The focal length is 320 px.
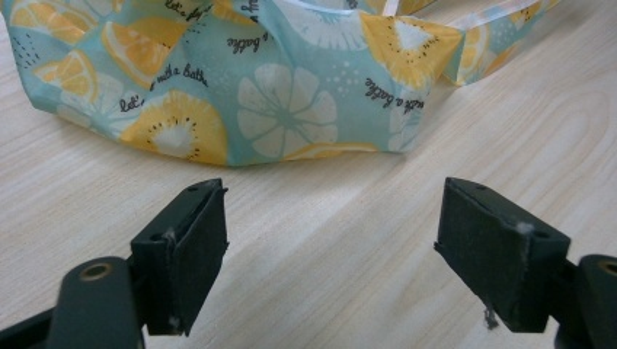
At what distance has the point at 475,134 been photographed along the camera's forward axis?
16.1 centimetres

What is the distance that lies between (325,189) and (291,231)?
25 millimetres

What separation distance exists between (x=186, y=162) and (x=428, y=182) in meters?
0.112

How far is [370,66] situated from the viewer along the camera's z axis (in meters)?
0.121

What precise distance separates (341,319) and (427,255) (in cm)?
4.4

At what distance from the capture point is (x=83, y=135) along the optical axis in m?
0.148

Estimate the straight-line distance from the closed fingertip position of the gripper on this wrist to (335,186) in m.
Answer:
0.030

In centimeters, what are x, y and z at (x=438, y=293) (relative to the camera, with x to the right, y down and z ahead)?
(5.1, 4.7, 12.2)

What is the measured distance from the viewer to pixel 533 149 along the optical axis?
159mm

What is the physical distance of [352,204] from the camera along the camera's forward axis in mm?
139

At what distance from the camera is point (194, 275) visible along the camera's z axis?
0.072 meters

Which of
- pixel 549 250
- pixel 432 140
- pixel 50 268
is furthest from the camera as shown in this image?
pixel 432 140

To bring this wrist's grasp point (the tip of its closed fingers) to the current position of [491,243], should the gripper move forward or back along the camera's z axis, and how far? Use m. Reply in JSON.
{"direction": "back", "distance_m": 0.038}

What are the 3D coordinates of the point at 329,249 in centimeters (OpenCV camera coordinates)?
(0.9, 3.1, 12.9)

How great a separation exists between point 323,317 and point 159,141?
0.100 m

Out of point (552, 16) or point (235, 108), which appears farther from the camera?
point (552, 16)

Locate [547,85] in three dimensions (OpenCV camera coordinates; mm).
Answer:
(140, -52, 182)

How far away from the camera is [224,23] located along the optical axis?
4.74 inches

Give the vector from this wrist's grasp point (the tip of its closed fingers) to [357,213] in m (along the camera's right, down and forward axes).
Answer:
(0.011, 0.010, 0.024)

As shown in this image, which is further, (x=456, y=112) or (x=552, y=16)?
(x=552, y=16)

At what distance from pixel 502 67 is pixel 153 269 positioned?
0.690ft

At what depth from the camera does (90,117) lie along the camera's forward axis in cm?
13.9

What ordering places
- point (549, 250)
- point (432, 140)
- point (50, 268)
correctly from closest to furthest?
1. point (549, 250)
2. point (50, 268)
3. point (432, 140)

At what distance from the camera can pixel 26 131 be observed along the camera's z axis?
0.485 feet

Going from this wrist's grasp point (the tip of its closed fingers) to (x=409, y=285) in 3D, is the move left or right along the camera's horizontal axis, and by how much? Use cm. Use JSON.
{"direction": "right", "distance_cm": 2.9}

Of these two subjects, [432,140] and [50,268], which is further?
[432,140]

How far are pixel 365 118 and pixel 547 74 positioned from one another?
0.447 ft
